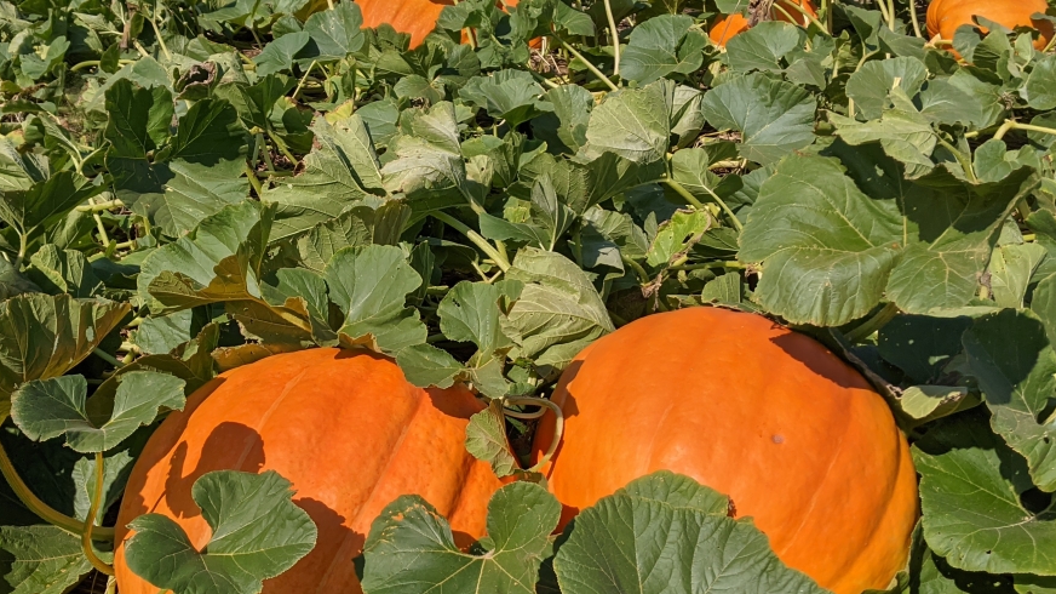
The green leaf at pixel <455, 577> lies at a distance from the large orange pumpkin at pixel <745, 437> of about 0.42 m.
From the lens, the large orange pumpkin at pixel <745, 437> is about 1.67 m away.
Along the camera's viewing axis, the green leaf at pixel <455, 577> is 1.49 m out.
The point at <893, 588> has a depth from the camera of 1.66 m.
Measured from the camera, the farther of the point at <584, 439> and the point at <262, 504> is the point at <584, 439>.
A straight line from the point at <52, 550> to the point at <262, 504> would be 0.43 m long.
